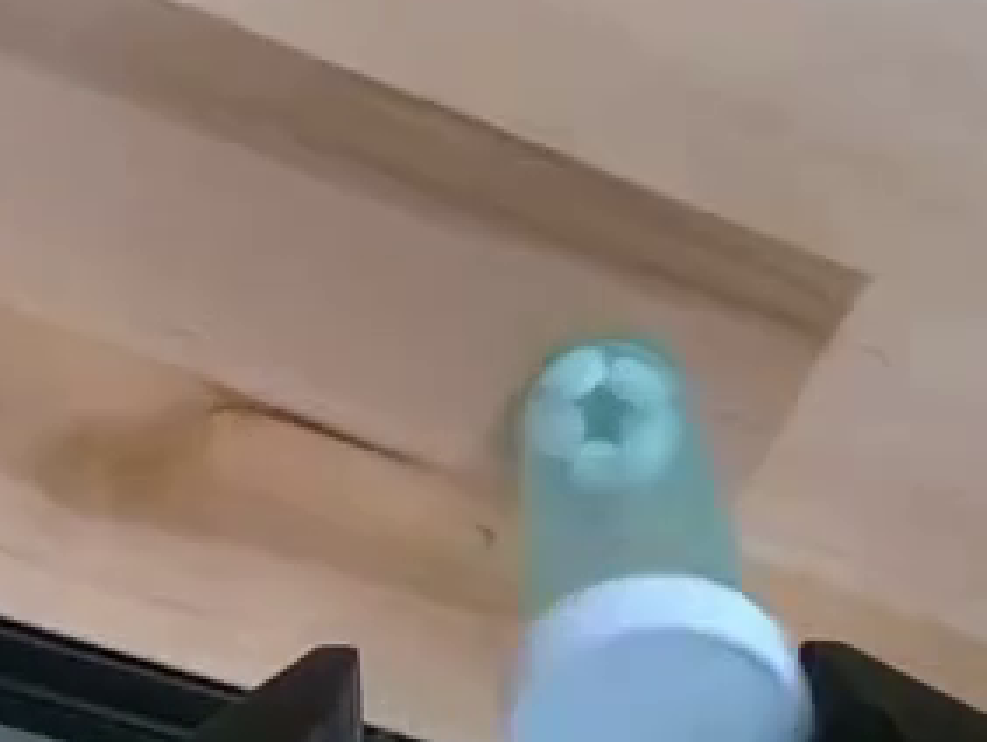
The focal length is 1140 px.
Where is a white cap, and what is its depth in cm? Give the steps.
Pixel: (656, 705)
Endpoints: (512, 710), (806, 710)
Apparent size = 806 - 512 = 294 px
Physical size ~ 2.5 cm
Depth = focal length * physical size / apparent size = 1140 * 2.5 / 294 = 9.7 cm
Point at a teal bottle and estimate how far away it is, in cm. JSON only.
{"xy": [610, 474], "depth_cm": 12.7}
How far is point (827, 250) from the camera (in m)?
0.14
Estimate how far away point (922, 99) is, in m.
0.13
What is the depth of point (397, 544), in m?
0.17
